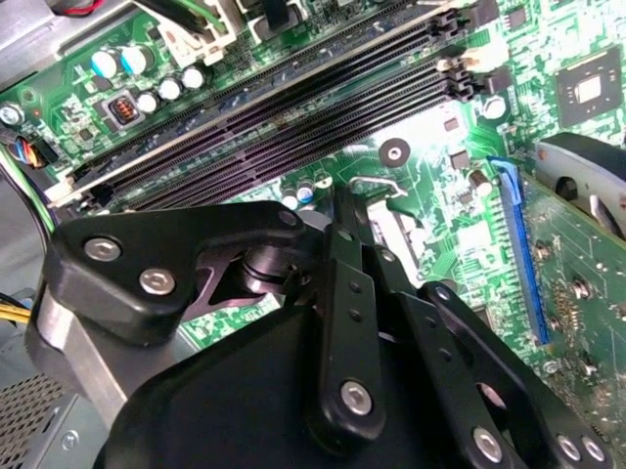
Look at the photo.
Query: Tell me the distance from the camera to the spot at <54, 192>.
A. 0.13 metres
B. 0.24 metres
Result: A
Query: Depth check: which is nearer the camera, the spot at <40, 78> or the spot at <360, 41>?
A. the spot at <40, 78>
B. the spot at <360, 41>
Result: B
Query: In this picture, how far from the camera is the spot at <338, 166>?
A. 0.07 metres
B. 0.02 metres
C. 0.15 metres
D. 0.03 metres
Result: C
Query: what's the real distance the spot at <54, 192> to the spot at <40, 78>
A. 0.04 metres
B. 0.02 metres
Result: A
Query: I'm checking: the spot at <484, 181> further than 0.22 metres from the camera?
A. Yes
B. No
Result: B
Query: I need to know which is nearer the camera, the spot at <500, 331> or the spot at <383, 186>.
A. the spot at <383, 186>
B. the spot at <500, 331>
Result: A
